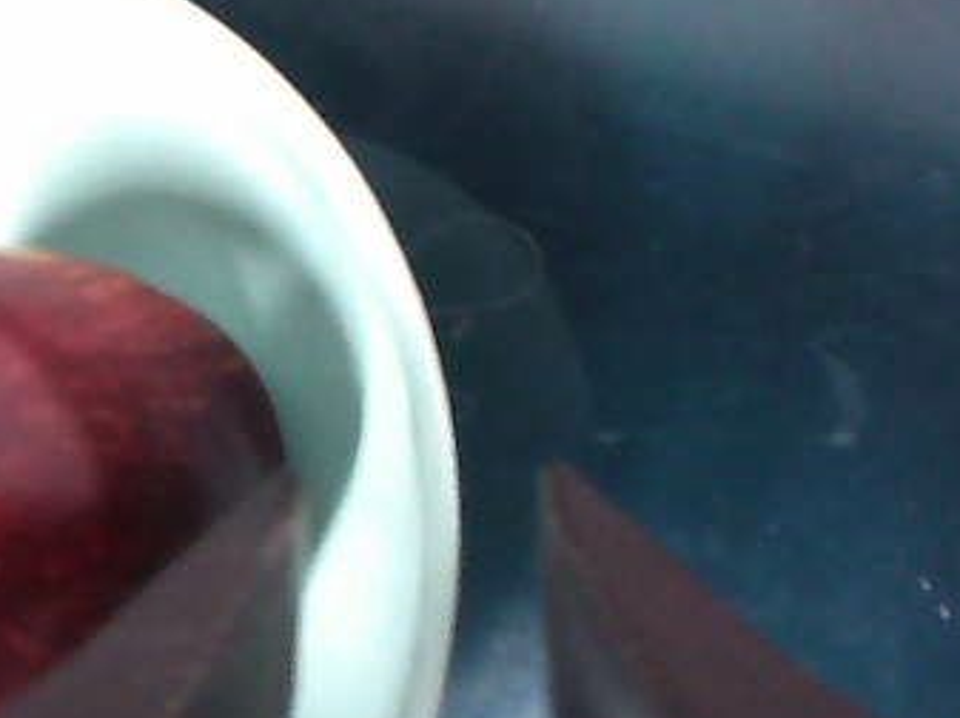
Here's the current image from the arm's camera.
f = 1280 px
Question: What is the current distance between the fingertips and the dark tray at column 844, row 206, in cm? A rough figure will do.
Answer: 7 centimetres.

